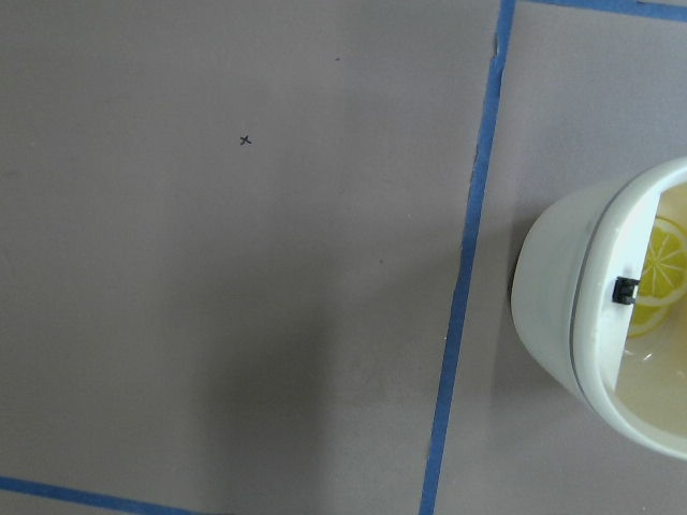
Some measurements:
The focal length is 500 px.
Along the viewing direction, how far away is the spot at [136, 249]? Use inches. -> 14.2 in.
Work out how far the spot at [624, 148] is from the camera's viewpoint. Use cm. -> 34.0 cm.
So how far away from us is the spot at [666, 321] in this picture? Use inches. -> 13.2 in.
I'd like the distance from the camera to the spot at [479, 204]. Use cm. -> 34.6 cm.
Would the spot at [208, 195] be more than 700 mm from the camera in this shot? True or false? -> False.
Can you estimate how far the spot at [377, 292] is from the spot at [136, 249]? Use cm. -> 17.7 cm.
